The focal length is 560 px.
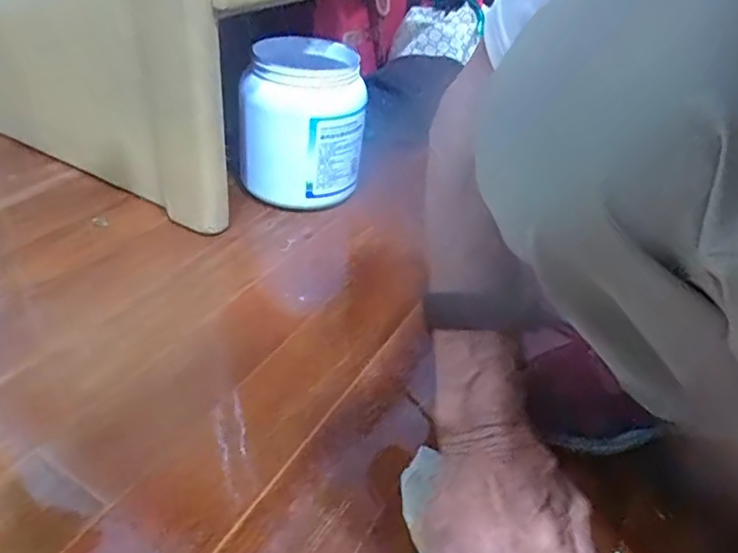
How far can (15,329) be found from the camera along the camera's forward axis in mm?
472

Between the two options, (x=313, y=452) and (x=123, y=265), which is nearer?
(x=313, y=452)

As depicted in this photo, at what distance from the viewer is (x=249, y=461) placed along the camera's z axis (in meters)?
0.388

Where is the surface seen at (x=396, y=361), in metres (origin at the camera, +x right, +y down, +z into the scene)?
(0.023, 0.072, 0.475)

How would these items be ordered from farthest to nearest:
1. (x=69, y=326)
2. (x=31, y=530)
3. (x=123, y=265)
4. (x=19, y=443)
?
(x=123, y=265) > (x=69, y=326) > (x=19, y=443) > (x=31, y=530)

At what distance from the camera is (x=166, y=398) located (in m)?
0.423

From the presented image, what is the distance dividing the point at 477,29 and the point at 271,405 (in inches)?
28.96

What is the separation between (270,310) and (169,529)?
219 mm

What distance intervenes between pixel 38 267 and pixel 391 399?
14.25 inches

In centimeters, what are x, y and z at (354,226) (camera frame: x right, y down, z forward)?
(-1.6, -5.6, 63.9)

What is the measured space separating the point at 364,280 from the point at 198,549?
0.292 m

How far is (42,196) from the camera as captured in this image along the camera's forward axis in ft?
2.041

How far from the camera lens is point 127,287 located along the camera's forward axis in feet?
1.692

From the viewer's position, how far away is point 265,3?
515mm

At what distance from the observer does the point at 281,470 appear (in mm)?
385

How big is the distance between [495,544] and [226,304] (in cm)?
31.8

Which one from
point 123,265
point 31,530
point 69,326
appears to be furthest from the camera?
point 123,265

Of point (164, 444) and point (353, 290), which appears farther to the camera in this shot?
point (353, 290)

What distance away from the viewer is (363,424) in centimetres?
42.6

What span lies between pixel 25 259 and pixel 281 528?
37.8 centimetres

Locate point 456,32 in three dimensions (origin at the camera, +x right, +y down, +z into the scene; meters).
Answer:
(0.141, -0.393, 0.915)

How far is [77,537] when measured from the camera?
1.084 feet

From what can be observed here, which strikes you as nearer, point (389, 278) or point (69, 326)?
point (69, 326)
